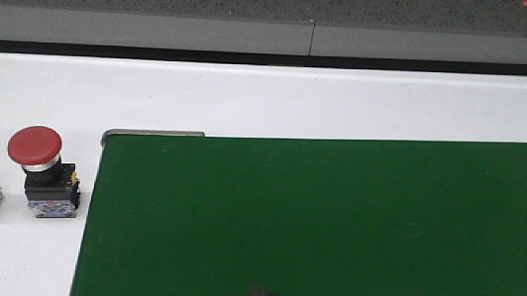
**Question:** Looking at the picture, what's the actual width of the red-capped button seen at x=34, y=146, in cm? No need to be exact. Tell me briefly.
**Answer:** Approximately 4 centimeters.

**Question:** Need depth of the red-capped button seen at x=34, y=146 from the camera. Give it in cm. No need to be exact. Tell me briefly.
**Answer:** About 36 centimeters.

